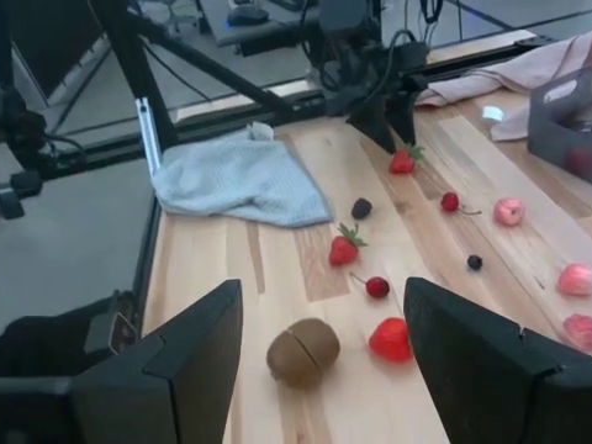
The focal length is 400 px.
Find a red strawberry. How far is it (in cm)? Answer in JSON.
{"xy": [343, 253], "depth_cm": 44.5}
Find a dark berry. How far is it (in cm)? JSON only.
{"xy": [363, 207], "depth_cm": 49.9}
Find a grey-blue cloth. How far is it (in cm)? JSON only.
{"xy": [237, 176], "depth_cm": 60.3}
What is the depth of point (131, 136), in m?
0.763
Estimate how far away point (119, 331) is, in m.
0.388
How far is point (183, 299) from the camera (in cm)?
46.1
